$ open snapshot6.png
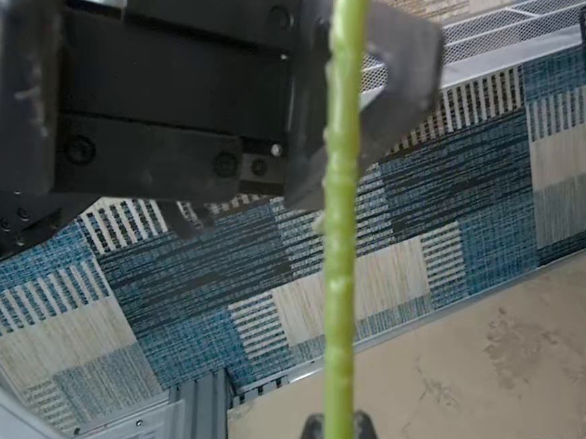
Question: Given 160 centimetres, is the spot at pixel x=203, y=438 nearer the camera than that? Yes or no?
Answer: Yes.

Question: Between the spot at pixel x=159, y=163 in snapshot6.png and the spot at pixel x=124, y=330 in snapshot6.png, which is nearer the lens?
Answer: spot at pixel x=159, y=163 in snapshot6.png

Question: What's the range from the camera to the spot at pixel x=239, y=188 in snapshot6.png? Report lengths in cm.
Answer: 15.5

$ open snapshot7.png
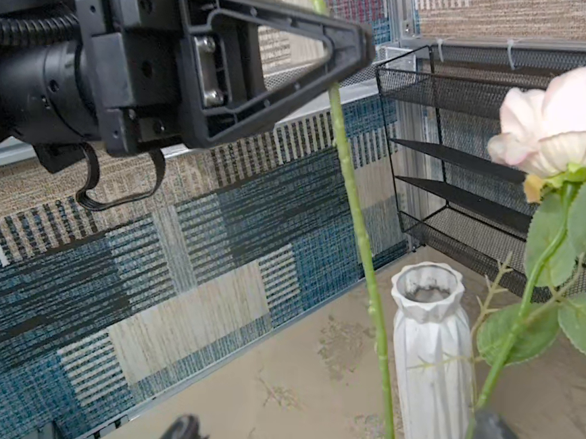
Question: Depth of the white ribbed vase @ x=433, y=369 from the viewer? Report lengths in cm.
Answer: 42.9

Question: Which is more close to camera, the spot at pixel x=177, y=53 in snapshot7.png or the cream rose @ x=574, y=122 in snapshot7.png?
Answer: spot at pixel x=177, y=53 in snapshot7.png

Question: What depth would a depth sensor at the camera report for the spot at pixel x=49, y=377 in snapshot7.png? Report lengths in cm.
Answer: 72.8

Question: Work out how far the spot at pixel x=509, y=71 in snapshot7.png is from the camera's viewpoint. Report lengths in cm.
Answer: 63.1

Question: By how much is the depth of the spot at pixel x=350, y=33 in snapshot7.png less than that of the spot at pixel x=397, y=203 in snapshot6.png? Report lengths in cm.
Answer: 52.8

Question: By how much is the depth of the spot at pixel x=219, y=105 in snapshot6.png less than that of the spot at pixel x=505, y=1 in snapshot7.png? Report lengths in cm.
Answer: 47.8

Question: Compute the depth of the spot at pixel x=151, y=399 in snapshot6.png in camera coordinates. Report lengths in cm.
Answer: 77.0

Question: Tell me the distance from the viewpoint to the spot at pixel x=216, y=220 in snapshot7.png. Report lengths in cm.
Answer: 77.4

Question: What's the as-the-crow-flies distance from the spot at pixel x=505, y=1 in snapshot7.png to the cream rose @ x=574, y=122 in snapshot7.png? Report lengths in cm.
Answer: 49.8

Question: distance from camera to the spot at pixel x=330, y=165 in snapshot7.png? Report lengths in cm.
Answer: 85.0

